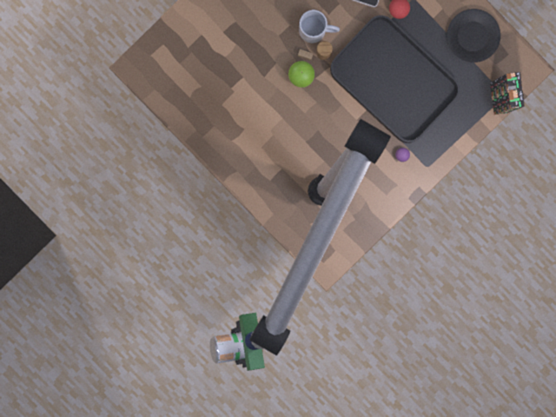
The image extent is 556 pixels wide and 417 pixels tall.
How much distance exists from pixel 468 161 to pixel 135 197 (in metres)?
1.165

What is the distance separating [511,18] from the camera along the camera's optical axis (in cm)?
306.1

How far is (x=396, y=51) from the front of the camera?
7.955 ft

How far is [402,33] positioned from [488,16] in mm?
244

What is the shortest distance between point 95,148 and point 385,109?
1.129 m

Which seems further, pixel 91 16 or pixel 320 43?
pixel 91 16

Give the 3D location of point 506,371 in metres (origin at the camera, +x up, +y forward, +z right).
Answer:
(-0.568, 3.070, 0.798)

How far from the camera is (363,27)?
2.387 meters

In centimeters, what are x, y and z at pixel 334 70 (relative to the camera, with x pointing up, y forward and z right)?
(37.9, 242.5, 15.7)

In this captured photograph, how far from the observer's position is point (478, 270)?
3067mm

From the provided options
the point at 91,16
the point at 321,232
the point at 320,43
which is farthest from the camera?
the point at 91,16

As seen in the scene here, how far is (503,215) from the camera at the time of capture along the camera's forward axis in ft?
10.059

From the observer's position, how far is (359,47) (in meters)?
2.425

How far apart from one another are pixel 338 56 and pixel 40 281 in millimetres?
1375

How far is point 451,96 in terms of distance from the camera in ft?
7.958

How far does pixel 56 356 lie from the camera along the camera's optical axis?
3069mm

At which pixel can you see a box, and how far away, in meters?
[507, 93], 2.263 meters

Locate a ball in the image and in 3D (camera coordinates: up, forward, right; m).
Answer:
(399, 8), at (0.539, 2.371, 0.326)

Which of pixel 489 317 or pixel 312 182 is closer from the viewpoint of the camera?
pixel 312 182
